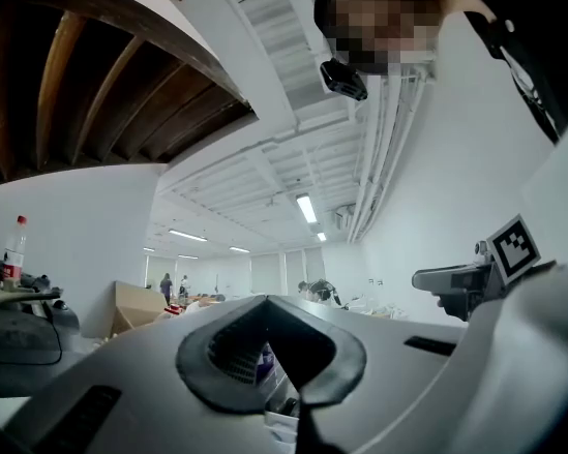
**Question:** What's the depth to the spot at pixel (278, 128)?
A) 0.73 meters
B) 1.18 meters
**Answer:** B

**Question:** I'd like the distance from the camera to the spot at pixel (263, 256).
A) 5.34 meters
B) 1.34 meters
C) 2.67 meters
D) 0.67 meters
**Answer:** A

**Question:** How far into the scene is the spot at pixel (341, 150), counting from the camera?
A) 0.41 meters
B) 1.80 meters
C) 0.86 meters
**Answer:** B

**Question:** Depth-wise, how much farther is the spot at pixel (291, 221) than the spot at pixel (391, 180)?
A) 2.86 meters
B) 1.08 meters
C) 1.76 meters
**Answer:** C

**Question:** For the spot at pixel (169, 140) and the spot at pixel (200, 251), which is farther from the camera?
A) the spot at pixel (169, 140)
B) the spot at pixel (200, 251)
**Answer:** B

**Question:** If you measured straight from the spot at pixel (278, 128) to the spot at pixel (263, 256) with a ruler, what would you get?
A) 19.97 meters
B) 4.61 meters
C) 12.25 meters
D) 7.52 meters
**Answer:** B

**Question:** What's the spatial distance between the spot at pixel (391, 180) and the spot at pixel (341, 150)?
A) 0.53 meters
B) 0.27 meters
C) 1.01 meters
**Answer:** C

